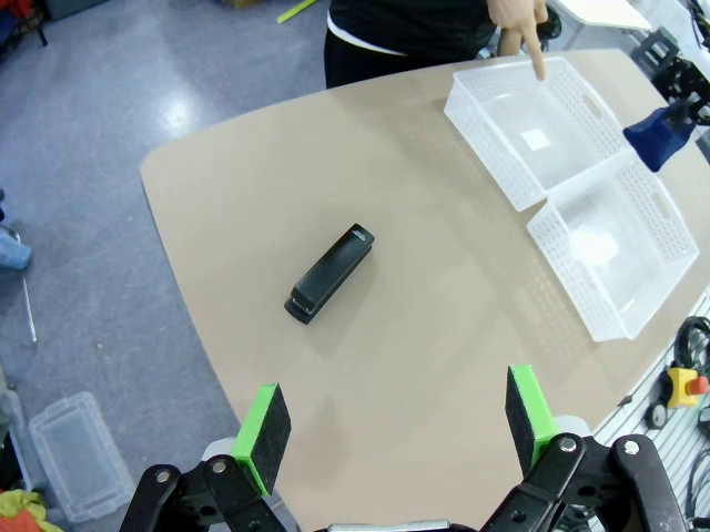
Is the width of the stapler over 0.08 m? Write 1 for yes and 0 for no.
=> 0
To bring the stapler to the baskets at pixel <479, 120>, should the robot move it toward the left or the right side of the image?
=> Right.
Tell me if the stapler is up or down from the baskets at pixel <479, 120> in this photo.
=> Down.
